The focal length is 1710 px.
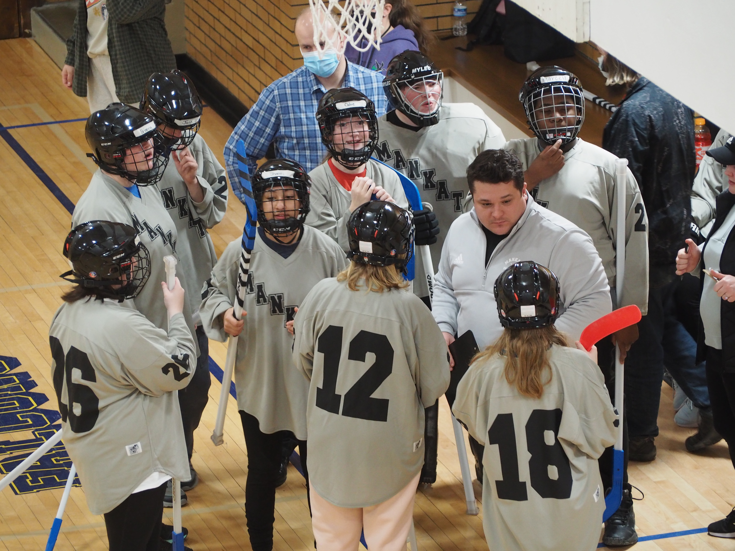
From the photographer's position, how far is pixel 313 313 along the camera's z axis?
6062 mm

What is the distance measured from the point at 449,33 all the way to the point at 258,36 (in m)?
2.58

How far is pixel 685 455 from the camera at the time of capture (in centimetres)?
922

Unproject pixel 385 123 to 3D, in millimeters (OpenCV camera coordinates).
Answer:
(87, -730, 8234)

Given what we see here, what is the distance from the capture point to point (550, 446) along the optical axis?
554cm

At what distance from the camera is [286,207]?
21.6ft

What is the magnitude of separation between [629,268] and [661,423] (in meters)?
2.73

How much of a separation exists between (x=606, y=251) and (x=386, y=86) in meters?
1.34

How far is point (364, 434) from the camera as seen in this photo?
19.7 ft

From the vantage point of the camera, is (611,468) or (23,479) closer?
(611,468)

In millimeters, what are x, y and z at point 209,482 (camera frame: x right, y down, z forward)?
(-817, 1073, 8867)

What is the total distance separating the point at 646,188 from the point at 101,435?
3.14m

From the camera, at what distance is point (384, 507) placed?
6258mm

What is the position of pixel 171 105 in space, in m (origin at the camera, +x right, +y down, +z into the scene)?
(-0.88, -0.77, 7.71)

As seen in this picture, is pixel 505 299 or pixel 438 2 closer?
pixel 505 299

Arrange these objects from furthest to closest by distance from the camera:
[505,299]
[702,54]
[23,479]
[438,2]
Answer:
[438,2] > [23,479] > [505,299] > [702,54]

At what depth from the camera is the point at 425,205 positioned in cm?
792

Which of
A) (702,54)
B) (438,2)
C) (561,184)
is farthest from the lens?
(438,2)

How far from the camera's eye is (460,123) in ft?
26.8

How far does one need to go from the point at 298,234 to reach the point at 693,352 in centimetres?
332

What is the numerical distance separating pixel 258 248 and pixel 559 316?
1229mm

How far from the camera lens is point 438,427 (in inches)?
357
